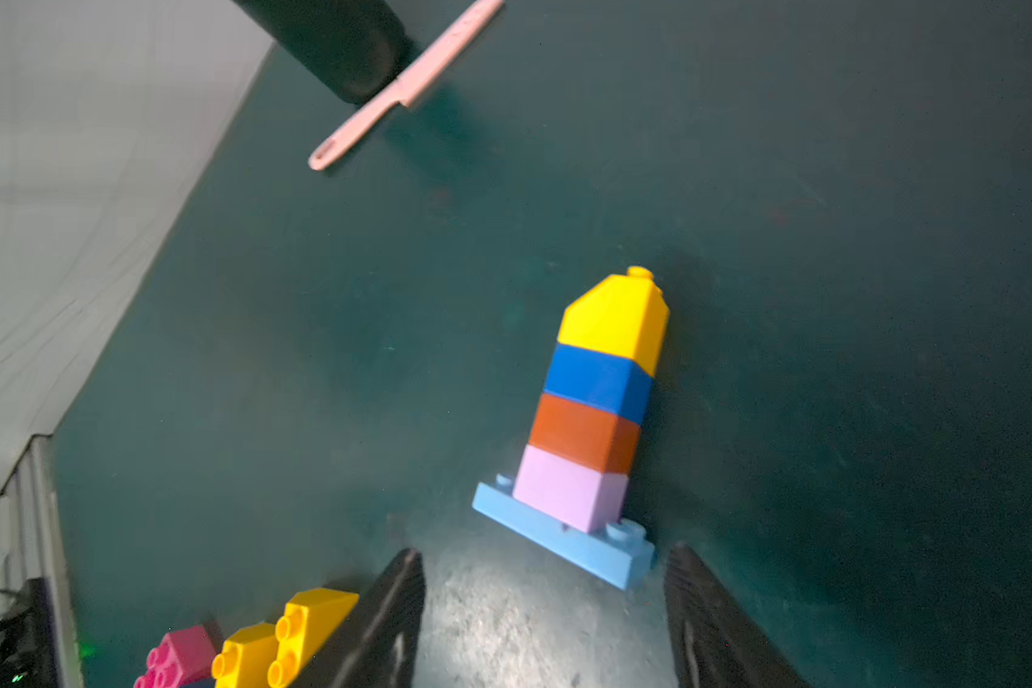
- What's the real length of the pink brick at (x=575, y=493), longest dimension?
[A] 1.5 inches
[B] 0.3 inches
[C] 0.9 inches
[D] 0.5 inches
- A
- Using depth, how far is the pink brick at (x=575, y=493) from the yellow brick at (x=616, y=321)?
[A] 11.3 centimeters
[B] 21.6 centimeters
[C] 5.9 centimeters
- C
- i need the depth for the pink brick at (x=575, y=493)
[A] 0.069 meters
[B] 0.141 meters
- B
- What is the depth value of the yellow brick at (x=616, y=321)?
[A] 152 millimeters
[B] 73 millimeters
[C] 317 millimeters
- A
